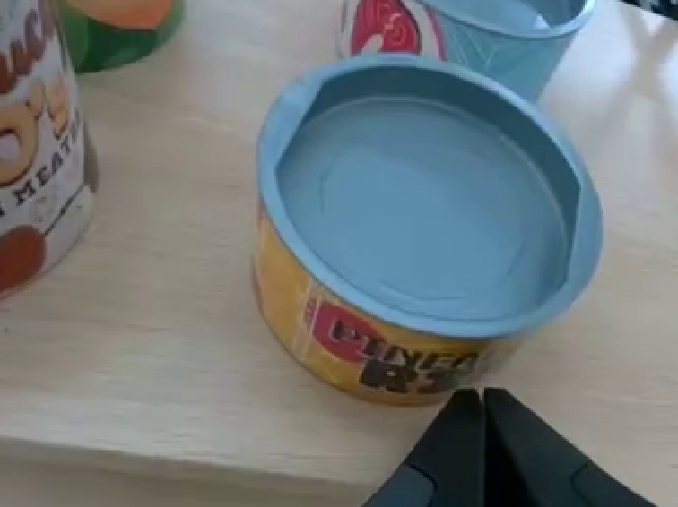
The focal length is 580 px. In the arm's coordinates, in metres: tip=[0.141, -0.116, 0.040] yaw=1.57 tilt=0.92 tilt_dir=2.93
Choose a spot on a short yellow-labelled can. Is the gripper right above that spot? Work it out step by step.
Short yellow-labelled can: pixel (422, 233)
Spot straight below the gripper: (450, 438)
Error right in the image ≈ -0.014 m
Error up in the image ≈ 0.029 m
Image right, in the arm's axes = (cos(yaw), sin(yaw)) = (cos(1.57), sin(1.57)) = (0.001, 1.000)
Image up, in the arm's axes = (-sin(yaw), cos(yaw)) = (-1.000, 0.001)
Move = error right * image right + error up * image up = -0.014 * (0.001, 1.000) + 0.029 * (-1.000, 0.001) = (-0.029, -0.014) m
Goal = tip + move = (0.141, -0.116) + (-0.029, -0.014) = (0.112, -0.130) m
Distance to move = sqrt((-0.029)^2 + (-0.014)^2) = 0.032 m
Lined up (within 0.02 m)? 0.032 >= 0.02, so no
